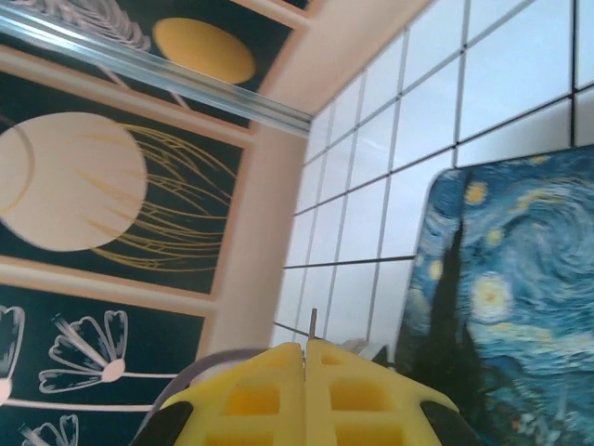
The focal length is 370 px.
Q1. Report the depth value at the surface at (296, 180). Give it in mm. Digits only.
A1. 733

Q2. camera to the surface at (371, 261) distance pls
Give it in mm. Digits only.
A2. 412

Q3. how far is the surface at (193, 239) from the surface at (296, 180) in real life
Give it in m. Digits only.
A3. 0.232

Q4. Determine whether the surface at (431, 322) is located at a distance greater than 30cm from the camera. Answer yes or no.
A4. No

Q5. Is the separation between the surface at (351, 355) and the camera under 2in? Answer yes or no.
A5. No

